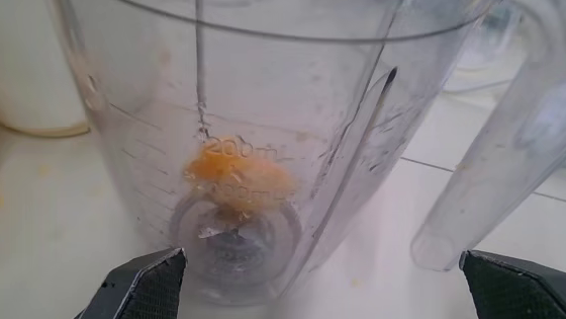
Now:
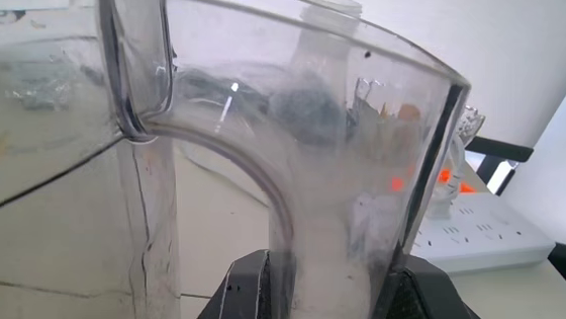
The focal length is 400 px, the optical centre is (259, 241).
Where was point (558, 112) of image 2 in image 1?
out of view
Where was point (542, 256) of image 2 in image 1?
out of view
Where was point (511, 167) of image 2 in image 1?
out of view
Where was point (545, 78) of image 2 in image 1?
out of view
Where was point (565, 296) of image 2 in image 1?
out of view
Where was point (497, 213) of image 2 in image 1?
out of view
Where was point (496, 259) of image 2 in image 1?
out of view
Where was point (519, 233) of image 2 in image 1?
out of view
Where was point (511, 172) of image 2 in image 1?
out of view
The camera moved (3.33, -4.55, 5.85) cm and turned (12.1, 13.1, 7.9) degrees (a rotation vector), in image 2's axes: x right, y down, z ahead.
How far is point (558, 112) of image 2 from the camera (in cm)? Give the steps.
In image 1: out of view, so can't triangulate
Estimated depth ≈ 79.3 cm
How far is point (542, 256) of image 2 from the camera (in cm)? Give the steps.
In image 1: out of view, so can't triangulate
Estimated depth ≈ 37.7 cm
